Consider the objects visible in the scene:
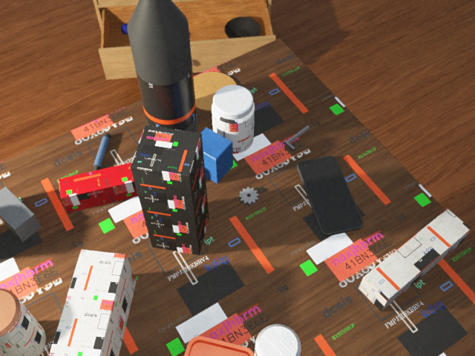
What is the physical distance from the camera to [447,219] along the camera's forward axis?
86.4 centimetres

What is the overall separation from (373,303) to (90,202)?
46.3cm

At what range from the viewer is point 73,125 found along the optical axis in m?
2.21

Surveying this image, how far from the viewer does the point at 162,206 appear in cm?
77.3

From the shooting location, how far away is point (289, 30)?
2512 mm

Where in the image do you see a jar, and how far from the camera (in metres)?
(234, 116), 0.902 metres

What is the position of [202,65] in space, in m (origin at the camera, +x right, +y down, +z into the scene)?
(-0.130, -0.413, 2.107)

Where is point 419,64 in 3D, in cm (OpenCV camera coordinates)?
(76.1, -47.3, 239.4)

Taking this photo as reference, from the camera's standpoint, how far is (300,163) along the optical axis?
0.96 meters

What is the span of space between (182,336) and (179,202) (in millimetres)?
197

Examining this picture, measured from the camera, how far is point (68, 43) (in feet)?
8.11

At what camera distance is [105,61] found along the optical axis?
2041 millimetres

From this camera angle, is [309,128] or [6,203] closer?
[6,203]

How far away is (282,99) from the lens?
105.6 centimetres

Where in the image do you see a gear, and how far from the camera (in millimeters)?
(246, 197), 924 millimeters

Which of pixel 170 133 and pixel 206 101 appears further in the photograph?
pixel 206 101

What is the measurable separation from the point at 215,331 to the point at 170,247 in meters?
0.15

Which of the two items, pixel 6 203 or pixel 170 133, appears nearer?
pixel 170 133

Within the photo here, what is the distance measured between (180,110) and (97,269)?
297mm
